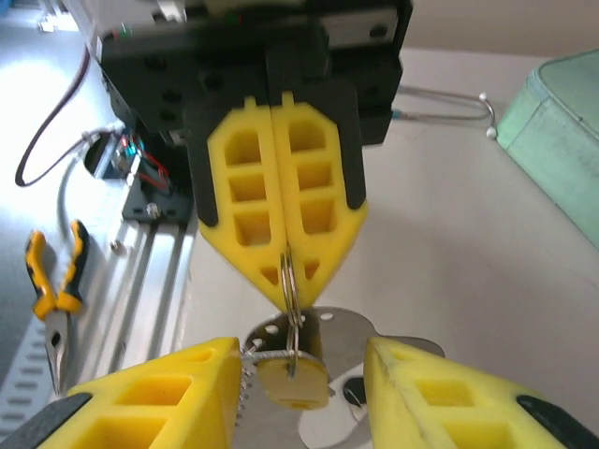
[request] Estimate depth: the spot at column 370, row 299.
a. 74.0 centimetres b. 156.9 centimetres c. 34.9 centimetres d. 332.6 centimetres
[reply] c. 34.9 centimetres
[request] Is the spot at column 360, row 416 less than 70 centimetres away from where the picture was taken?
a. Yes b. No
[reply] a. Yes
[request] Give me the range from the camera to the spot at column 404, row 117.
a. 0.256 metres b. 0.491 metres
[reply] b. 0.491 metres
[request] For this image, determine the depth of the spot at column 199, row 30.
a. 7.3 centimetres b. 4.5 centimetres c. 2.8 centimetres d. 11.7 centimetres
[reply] d. 11.7 centimetres
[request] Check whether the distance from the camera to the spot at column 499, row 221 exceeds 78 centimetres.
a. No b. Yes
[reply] a. No
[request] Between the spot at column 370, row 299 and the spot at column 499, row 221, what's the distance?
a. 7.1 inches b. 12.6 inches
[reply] a. 7.1 inches
